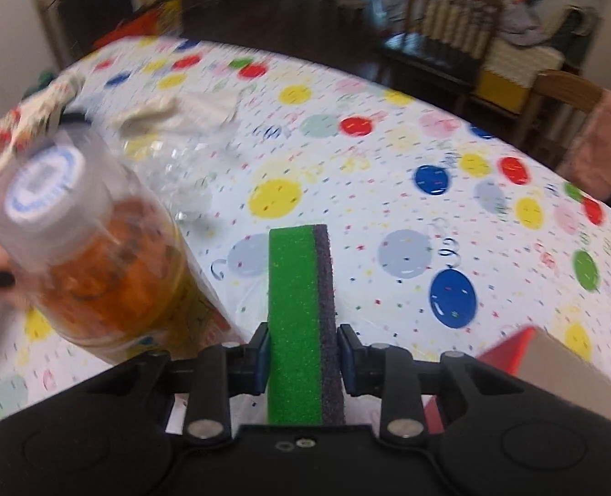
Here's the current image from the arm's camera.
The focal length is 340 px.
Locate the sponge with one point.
[295, 321]
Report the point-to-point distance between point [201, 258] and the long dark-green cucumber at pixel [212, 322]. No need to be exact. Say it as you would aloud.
not in the image
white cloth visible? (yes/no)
yes
